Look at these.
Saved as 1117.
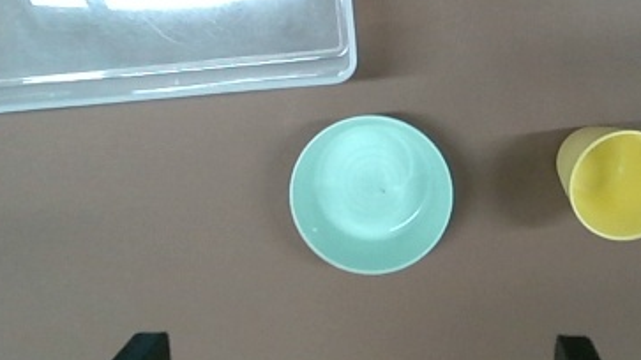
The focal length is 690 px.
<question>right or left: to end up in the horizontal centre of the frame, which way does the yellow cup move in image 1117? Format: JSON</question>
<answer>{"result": "left"}</answer>
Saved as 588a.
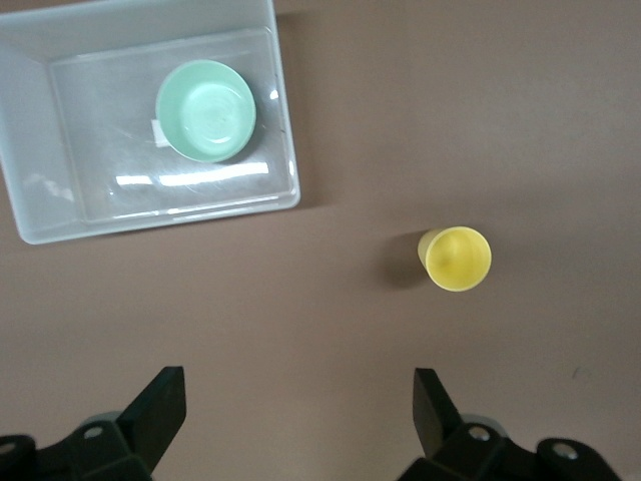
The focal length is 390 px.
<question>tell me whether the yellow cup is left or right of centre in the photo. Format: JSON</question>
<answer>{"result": "right"}</answer>
